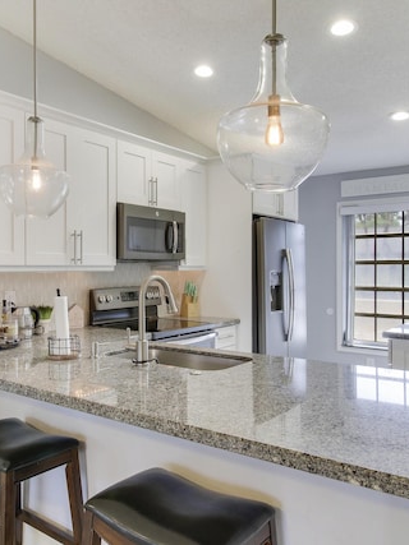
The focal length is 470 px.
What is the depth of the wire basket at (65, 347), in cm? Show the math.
Endpoints: (47, 347), (80, 347)
True span ≈ 15.3 cm
Apparent span = 80 - 47 = 33 px
Distance = focal length · true span / apparent span = 470 · 15.3 / 33 = 217.9 cm
